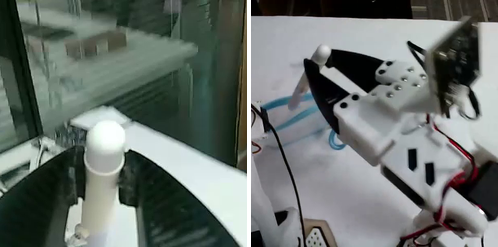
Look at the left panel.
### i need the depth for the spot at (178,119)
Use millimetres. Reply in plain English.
Seen from the camera, the spot at (178,119) lies at a depth of 1164 millimetres.

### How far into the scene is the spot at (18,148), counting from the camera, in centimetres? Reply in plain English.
From the lens, the spot at (18,148) is about 77.2 centimetres away.

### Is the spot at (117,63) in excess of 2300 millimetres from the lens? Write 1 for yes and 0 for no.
0

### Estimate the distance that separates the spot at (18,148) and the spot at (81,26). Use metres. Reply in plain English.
Taking depth into account, the spot at (18,148) and the spot at (81,26) are 0.298 metres apart.

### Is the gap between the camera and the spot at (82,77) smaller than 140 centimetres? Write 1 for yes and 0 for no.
1

